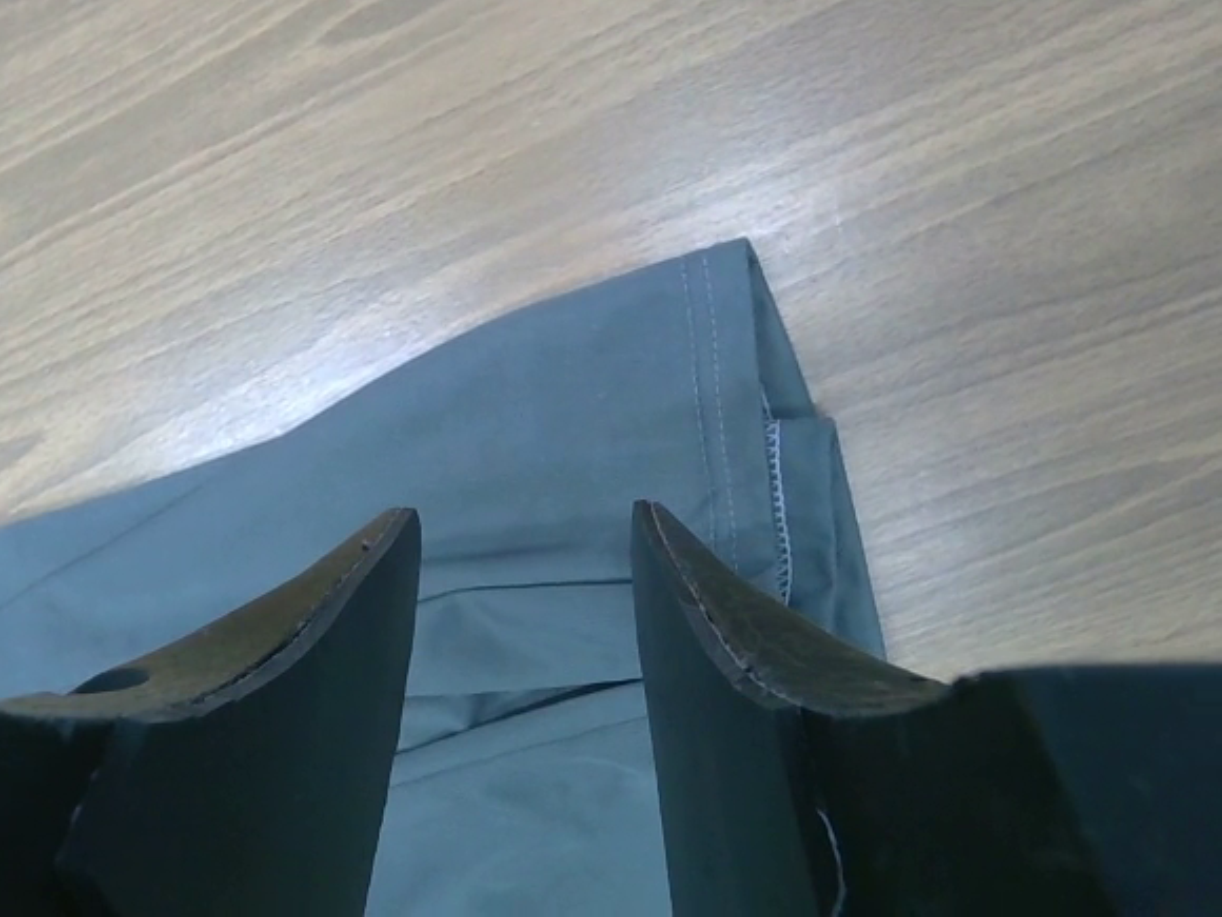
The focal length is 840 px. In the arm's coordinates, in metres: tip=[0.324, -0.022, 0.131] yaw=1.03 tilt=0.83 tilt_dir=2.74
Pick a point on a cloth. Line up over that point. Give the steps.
Cloth: pixel (647, 384)
Going straight down, the gripper lands at: (591, 462)
Error right in the image ≈ 0.017 m
Error up in the image ≈ 0.023 m
Image right, in the arm's axes = (cos(yaw), sin(yaw)) = (cos(1.03), sin(1.03)) = (0.515, 0.857)
Image up, in the arm's axes = (-sin(yaw), cos(yaw)) = (-0.857, 0.515)
Move = error right × image right + error up × image up = 0.017 × (0.515, 0.857) + 0.023 × (-0.857, 0.515) = (-0.011, 0.026) m
Target = tip + move = (0.324, -0.022) + (-0.011, 0.026) = (0.313, 0.004) m
Distance to move = √((-0.011)² + 0.026²) = 0.028 m
Lined up already (within 0.02 m)? 0.028 ≥ 0.02, so no
